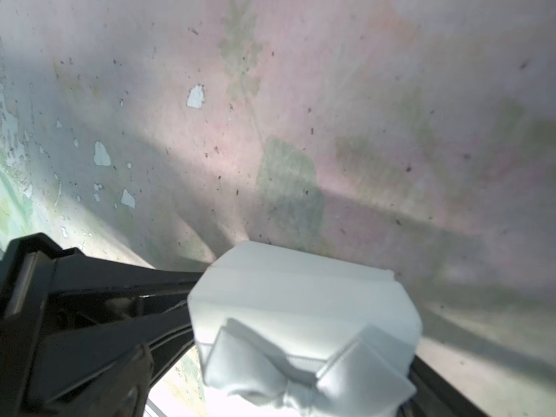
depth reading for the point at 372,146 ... 0.092 m
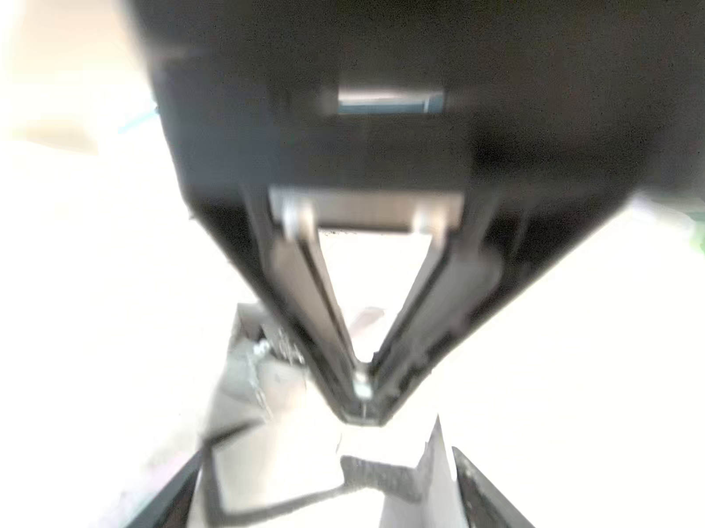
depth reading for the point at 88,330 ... 0.178 m
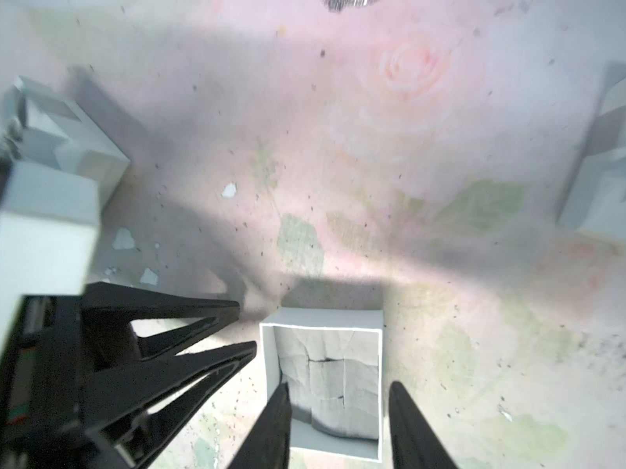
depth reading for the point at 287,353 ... 0.175 m
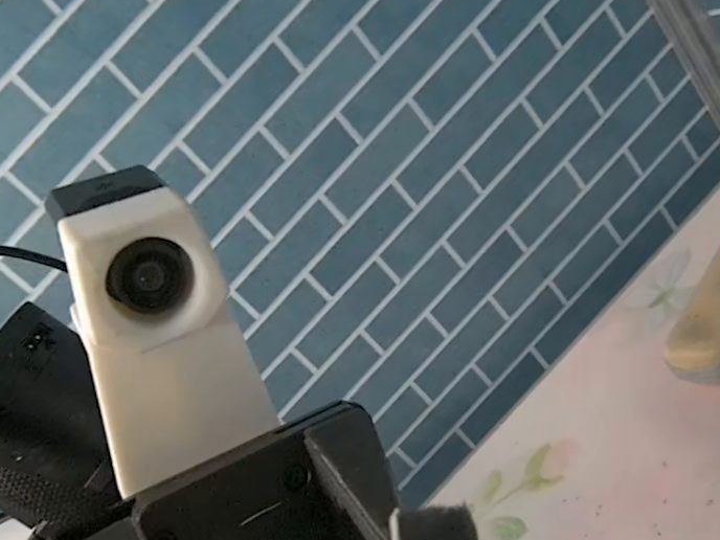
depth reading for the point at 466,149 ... 0.747 m
